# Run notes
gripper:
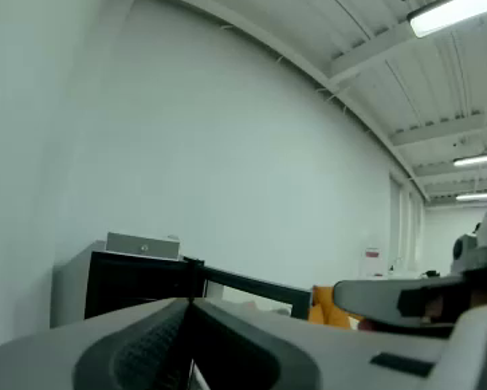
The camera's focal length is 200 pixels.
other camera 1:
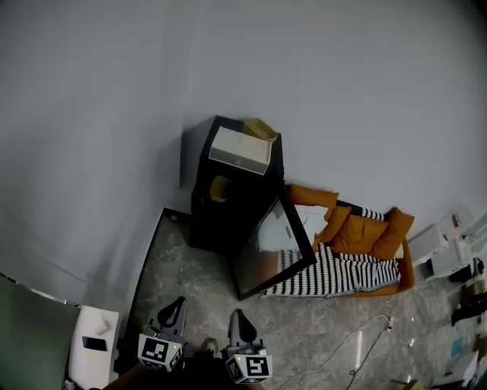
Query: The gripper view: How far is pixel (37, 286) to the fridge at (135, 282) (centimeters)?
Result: 47.1 centimeters
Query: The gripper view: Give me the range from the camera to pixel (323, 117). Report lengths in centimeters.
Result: 189.9 centimeters
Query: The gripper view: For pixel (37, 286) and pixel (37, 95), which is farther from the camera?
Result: Pixel (37, 286)
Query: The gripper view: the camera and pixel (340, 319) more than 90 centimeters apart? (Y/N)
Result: Y
